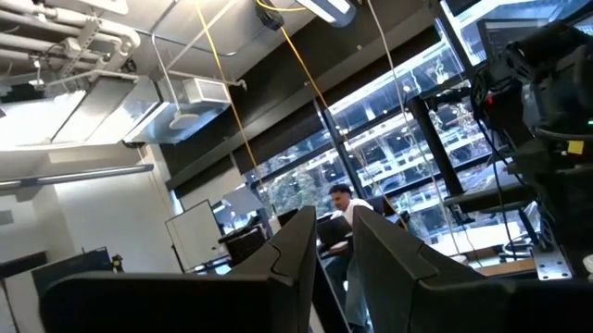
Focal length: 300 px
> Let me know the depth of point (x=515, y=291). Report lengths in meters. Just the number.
0.034
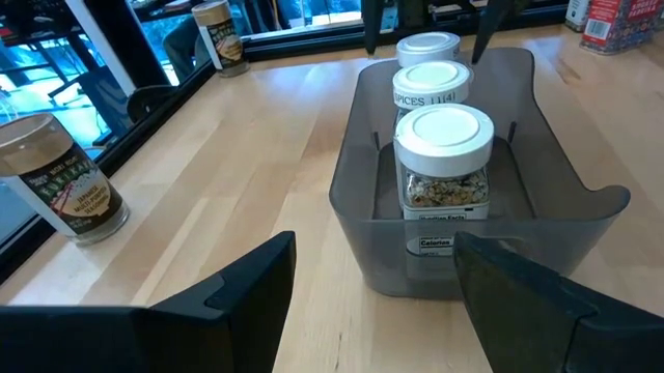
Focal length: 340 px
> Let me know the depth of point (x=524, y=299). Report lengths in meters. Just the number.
0.070
